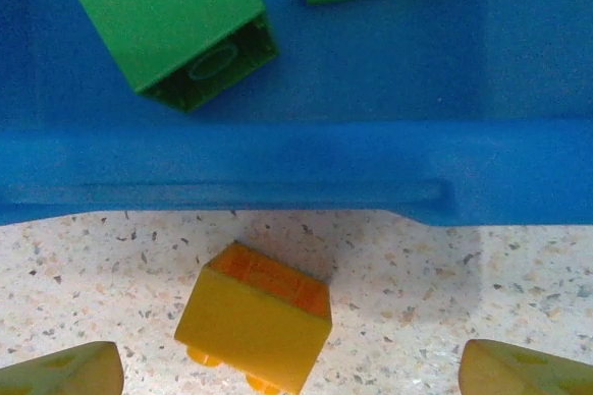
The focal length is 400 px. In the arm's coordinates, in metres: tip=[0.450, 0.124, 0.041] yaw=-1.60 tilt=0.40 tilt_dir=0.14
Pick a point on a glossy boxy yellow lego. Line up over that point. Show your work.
Glossy boxy yellow lego: pixel (254, 317)
Going straight down, the gripper lands at: (289, 361)
Error right in the image ≈ -0.007 m
Error up in the image ≈ 0.012 m
Image right, in the arm's axes = (cos(yaw), sin(yaw)) = (cos(-1.60), sin(-1.60)) = (-0.029, -1.000)
Image up, in the arm's axes = (-sin(yaw), cos(yaw)) = (1.000, -0.029)
Move = error right × image right + error up × image up = -0.007 × (-0.029, -1.000) + 0.012 × (1.000, -0.029) = (0.012, 0.007) m
New position = tip + move = (0.450, 0.124) + (0.012, 0.007) = (0.462, 0.131) m
Length of the move = √(0.012² + 0.007²) = 0.014 m
Lined up before moving (within 0.02 m)? 0.014 < 0.02, so yes
